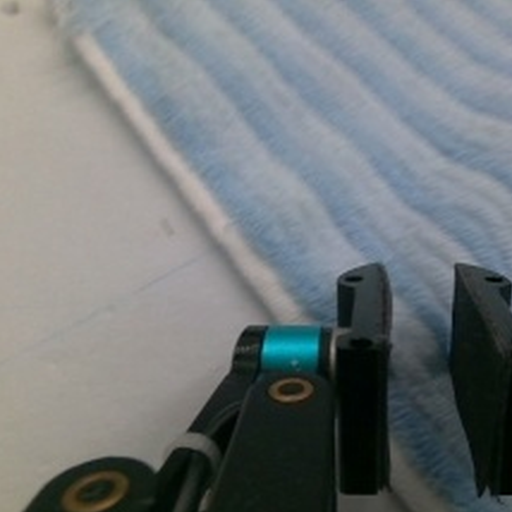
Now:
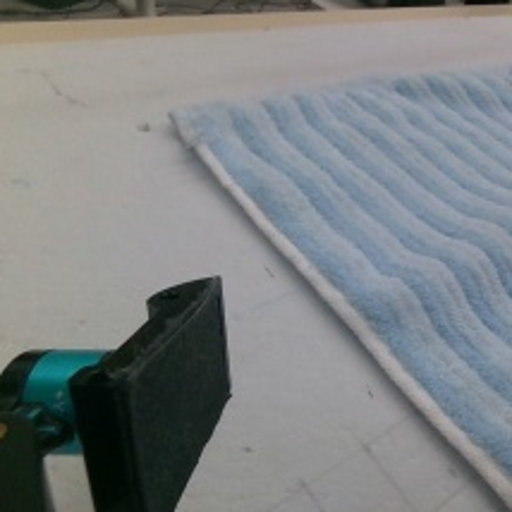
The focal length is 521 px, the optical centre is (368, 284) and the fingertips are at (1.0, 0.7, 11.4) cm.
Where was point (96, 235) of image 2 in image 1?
out of view
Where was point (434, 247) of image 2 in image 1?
[420, 175]
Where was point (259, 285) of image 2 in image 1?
[150, 251]
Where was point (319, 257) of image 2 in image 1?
[242, 209]
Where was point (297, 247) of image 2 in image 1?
[212, 194]
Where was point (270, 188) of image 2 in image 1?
[178, 97]
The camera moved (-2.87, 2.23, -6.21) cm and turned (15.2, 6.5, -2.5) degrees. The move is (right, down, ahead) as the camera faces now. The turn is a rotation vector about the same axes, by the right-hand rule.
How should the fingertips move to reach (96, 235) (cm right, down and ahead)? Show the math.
In image 1: out of view, so can't triangulate
Depth by eye ≈ 17.6 cm
Right of the camera = (x - centre x) × depth / focal length = (96 - 368) × 17.6 / 521 = -9.2 cm
Down from the camera = (y - centre y) × depth / focal length = (235 - 284) × 17.6 / 521 = -1.7 cm
Offset = (right, down, depth) - fingertips = (-9.2, -1.7, 17.6) - (1.0, 0.7, 11.4) = (-10.2, -2.4, 6.2) cm
Between the fingers? no
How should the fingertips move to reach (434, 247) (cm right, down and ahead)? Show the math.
In image 1: (420, 175)
Lens distortion: small
Without the rotation = (420, 175) rotated by (-15.2, -6.5, 2.5) degrees = (362, 316)
Disparity in x = 362 - 434 = -72 px
Pixels from centre = 362 - 368 = -6 px
Depth = (focal length × move right - pixels from centre × move ahead) / disparity = (521 × (-2.87) - (-6) × (-6.21)) / (-72) = (-1495.27 - 37.26) / (-72) = -1532.53 / (-72) = 21.3 cm
Right of the camera = (x - centre x) × depth / focal length = (434 - 368) × 21.3 / 521 = 2.7 cm
Down from the camera = (y - centre y) × depth / focal length = (247 - 284) × 21.3 / 521 = -1.5 cm
Offset = (right, down, depth) - fingertips = (2.7, -1.5, 21.3) - (1.0, 0.7, 11.4) = (1.7, -2.2, 9.9) cm
Between the fingers? no
